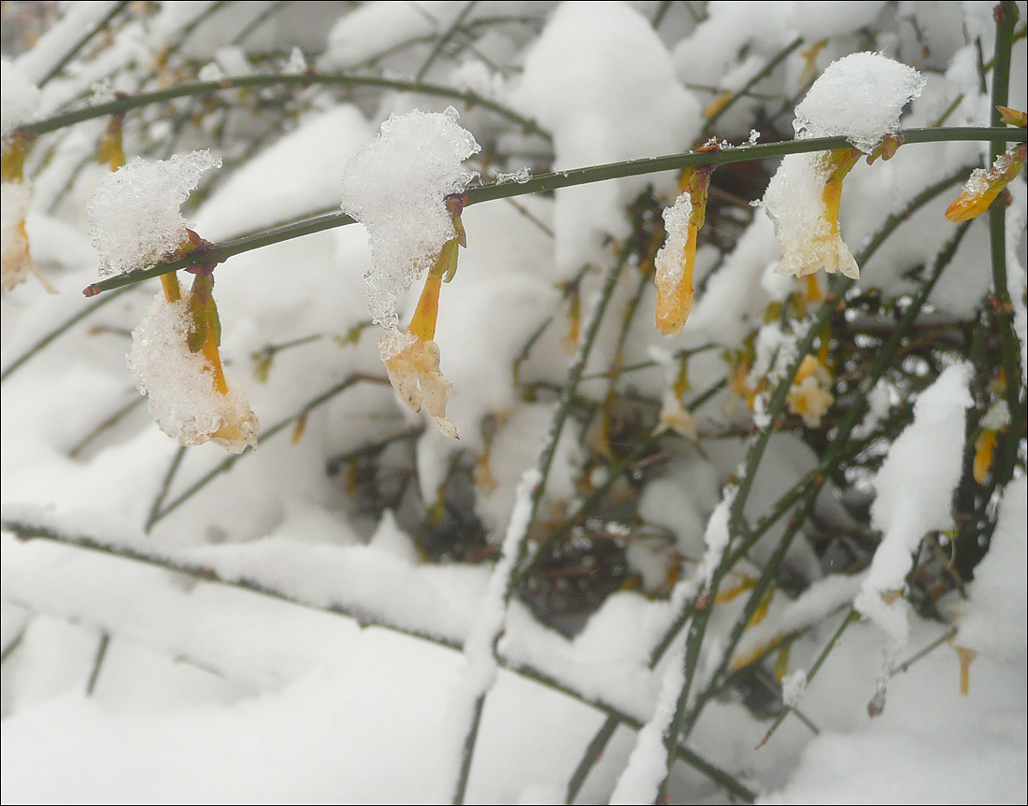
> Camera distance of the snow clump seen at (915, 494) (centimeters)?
I'd say 17.3 centimeters.
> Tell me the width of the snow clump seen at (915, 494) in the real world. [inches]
Somewhere near 0.6 inches.
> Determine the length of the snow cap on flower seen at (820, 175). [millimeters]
Probably 29 millimeters.
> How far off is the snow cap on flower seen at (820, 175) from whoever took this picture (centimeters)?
The camera is 12.3 centimeters from the snow cap on flower seen at (820, 175).
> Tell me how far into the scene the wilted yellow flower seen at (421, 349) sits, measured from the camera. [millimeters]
That's 116 millimeters.
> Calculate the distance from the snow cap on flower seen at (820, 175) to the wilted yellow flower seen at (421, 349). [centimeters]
Close to 5.4 centimeters.
